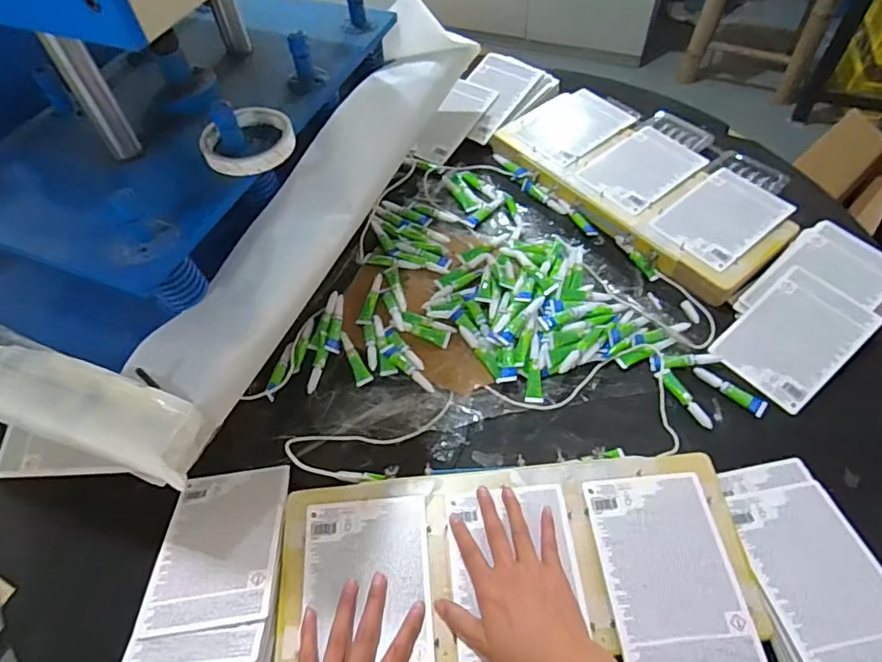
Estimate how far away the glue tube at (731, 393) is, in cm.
63.6
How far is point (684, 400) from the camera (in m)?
0.620
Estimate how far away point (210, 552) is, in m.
0.531
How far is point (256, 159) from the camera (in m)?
0.544
